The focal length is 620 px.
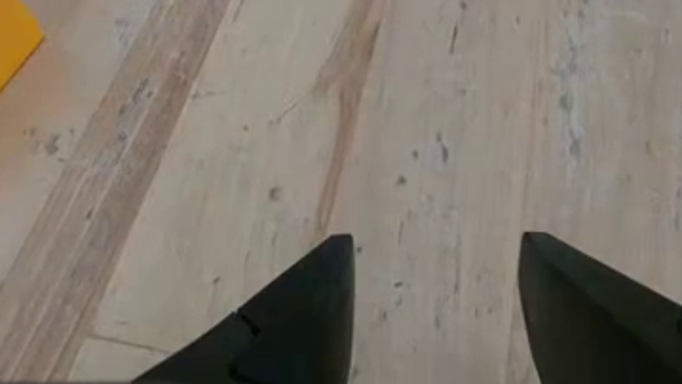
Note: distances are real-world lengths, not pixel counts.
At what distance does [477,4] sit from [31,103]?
0.132 m

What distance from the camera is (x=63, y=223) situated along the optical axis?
0.158m

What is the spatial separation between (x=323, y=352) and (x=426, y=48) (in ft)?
0.389

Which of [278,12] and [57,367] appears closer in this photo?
[57,367]

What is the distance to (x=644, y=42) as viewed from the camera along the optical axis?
0.565 feet

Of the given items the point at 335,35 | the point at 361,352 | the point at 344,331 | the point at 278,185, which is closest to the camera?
the point at 344,331

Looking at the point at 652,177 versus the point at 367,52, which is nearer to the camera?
the point at 652,177

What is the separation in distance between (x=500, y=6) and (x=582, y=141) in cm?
5.1

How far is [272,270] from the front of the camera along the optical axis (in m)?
0.148

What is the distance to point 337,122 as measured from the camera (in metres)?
0.166

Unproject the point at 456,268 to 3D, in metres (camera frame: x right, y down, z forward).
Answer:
(0.027, 0.018, 0.145)

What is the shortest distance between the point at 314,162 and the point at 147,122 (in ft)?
0.157

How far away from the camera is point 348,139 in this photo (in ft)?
0.537

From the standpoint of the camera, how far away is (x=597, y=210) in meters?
0.150

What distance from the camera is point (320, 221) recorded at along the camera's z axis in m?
0.153

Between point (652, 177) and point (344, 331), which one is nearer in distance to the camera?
point (344, 331)

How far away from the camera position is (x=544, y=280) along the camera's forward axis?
0.300 feet

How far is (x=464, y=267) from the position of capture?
146 millimetres

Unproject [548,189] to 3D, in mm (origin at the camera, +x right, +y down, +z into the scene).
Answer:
(52, -1, 153)

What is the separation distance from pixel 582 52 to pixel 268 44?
91 millimetres

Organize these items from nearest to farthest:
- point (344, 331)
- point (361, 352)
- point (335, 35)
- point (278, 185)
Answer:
1. point (344, 331)
2. point (361, 352)
3. point (278, 185)
4. point (335, 35)

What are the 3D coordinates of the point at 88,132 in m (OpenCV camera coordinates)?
(-0.068, -0.016, 0.170)
